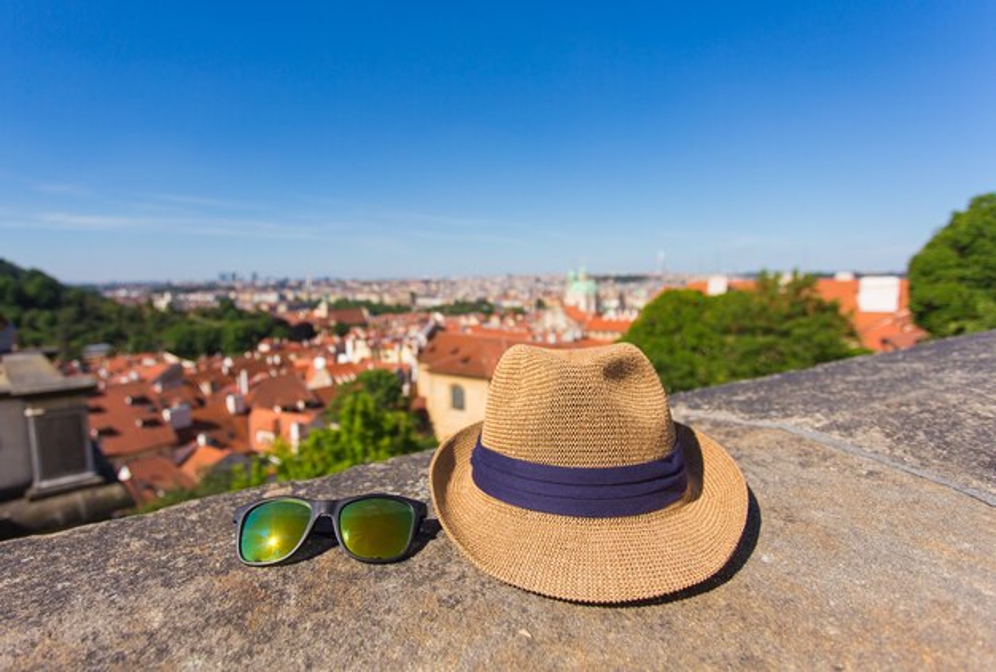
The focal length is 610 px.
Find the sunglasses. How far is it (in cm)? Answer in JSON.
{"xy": [349, 524], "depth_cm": 48.1}
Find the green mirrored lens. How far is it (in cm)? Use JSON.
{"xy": [376, 527], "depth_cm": 48.4}
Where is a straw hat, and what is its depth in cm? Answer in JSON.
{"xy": [586, 481], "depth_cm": 46.1}
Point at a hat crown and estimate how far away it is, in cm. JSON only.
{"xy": [578, 408], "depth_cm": 47.4}
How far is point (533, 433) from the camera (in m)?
0.472
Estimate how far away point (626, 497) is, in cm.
46.1
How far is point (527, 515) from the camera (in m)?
0.470
